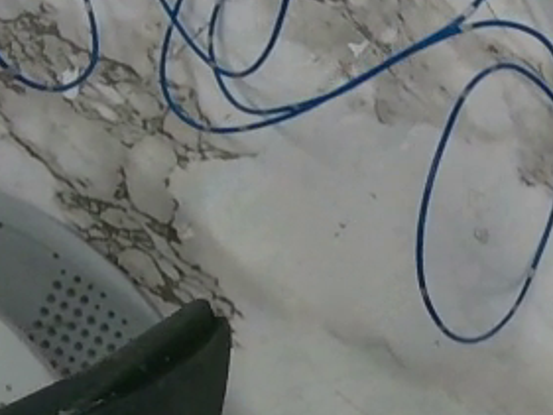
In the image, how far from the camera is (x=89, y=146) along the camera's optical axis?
0.245 meters

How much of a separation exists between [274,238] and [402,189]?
0.135ft

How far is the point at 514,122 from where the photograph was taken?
21.8 cm

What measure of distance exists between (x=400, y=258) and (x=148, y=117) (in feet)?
0.282

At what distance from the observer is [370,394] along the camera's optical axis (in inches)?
9.19

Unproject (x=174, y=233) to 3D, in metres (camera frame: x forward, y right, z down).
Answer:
(0.242, -0.030, 0.008)

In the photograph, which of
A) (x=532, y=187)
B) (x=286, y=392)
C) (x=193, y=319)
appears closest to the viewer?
(x=193, y=319)

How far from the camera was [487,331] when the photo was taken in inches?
8.84

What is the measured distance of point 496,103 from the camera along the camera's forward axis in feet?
0.718

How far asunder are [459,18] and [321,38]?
4.1 cm

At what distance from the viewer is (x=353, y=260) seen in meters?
0.231

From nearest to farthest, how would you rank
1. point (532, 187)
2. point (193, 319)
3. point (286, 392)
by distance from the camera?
point (193, 319)
point (532, 187)
point (286, 392)

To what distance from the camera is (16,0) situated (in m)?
0.246

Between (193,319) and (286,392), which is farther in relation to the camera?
(286,392)

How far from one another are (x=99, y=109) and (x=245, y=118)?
44 mm

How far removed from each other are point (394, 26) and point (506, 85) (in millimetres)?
37

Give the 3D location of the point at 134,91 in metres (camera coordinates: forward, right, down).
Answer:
(0.241, -0.041, -0.034)

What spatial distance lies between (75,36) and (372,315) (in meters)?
0.121

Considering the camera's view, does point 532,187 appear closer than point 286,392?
Yes

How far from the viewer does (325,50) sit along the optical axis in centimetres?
22.8

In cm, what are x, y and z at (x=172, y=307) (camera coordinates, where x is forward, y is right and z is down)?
(24.4, -3.1, 3.1)

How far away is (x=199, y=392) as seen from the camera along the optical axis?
0.134 meters
